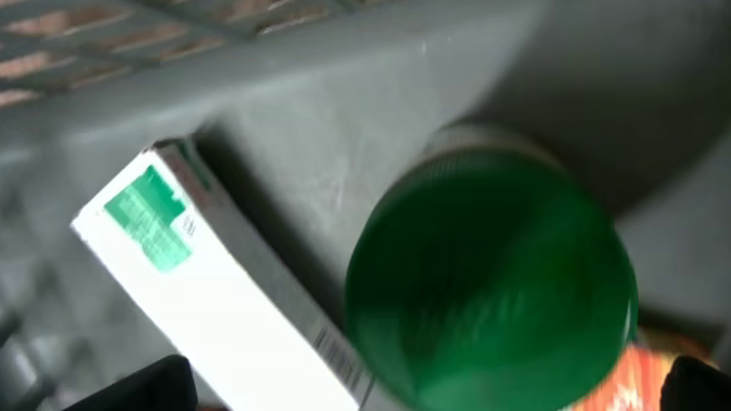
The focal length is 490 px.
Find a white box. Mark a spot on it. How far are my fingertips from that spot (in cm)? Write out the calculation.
Where the fingertips would meet: at (421, 383), depth ≈ 9.5 cm
White box: at (162, 226), depth ≈ 17.5 cm
Ahead = object depth - fingertip depth = 17.5 - 9.5 = 8.0 cm
Right of the fingertips ≈ -9.5 cm
Down from the fingertips ≈ -2.8 cm
Total distance = √(ahead² + right² + down²) = √(8.0² + (-9.5)² + (-2.8)²) = 12.7 cm
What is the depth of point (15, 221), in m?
0.21
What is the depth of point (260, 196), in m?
0.20
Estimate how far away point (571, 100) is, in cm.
17.7
